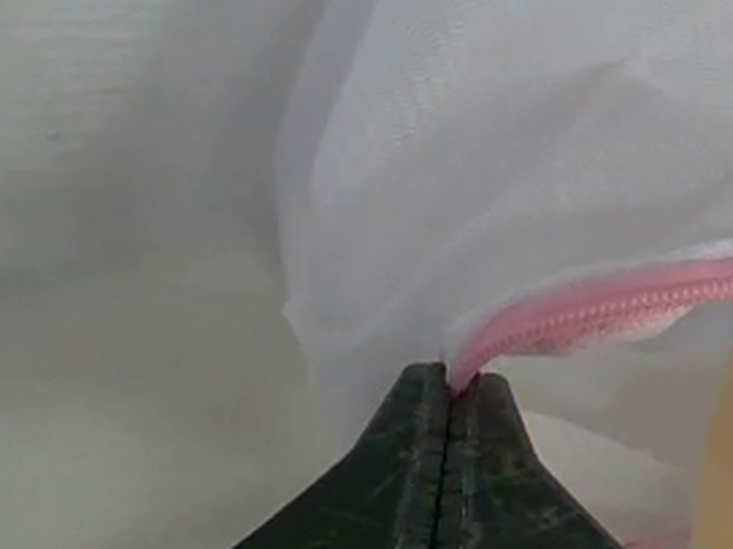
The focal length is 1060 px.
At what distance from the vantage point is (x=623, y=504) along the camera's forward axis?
0.876 ft

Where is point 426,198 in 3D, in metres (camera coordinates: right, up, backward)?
(0.011, 0.014, -0.200)

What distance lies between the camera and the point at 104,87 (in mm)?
184

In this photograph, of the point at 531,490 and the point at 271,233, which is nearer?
the point at 531,490

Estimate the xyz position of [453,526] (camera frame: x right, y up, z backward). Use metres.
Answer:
(0.007, -0.021, -0.090)

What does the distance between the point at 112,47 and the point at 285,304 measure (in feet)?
0.20

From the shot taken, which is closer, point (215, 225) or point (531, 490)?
point (531, 490)

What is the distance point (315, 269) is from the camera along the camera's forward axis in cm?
20.5

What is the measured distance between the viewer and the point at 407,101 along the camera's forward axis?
200 millimetres

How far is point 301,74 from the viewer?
0.20 metres

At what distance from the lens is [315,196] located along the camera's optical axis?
0.20 meters

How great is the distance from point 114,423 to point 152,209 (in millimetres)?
41

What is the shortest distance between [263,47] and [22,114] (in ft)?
0.14

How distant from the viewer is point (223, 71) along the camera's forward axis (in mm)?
193

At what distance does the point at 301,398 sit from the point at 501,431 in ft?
0.37

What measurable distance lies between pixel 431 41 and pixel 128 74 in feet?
0.18

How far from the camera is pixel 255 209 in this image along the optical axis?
0.20 meters

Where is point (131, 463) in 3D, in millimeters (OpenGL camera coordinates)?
(-44, -36, -208)

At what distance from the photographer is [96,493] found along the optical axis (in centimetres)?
20.7

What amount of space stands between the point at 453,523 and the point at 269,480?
13.9 centimetres
